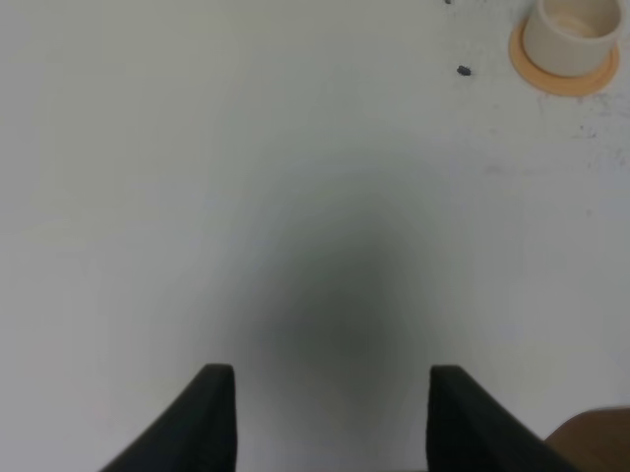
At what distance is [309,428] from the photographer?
0.28 m

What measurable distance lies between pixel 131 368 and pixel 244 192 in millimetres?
110

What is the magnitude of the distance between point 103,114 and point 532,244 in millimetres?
255

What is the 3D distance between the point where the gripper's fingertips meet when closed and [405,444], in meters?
0.17

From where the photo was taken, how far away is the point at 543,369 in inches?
11.43

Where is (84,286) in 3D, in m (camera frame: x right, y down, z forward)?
(-0.123, 0.025, 0.312)

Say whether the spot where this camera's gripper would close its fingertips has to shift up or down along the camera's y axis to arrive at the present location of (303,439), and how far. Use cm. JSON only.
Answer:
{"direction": "down", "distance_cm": 6.3}

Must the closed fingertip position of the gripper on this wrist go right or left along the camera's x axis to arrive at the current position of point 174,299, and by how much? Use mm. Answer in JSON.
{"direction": "left", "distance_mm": 79}

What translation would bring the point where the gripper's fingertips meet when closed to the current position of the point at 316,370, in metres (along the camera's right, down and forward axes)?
(-0.005, 0.034, 0.169)

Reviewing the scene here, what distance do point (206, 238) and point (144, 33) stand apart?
15.0cm

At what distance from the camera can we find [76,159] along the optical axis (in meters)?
0.34

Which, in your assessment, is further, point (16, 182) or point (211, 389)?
point (16, 182)

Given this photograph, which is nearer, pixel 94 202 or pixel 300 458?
pixel 300 458

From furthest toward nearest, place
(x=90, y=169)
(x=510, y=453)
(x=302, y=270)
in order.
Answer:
(x=90, y=169) > (x=302, y=270) > (x=510, y=453)

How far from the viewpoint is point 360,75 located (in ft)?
1.20

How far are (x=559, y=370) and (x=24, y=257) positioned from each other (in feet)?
0.92

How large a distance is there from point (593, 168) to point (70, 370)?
0.975ft

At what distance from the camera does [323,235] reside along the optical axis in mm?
323

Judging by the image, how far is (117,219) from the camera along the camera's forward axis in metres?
0.33

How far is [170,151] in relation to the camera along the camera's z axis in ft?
1.13

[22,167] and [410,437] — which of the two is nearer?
[410,437]

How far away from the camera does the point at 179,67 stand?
370mm

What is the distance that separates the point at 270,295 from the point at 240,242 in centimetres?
3.5

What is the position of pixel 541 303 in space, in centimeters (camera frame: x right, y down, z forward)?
(11.2, 3.3, 30.5)

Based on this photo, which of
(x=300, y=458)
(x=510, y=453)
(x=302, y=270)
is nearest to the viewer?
(x=510, y=453)

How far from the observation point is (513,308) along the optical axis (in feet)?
1.00

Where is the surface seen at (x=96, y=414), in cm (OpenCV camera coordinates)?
(-10.6, 8.3, 28.5)
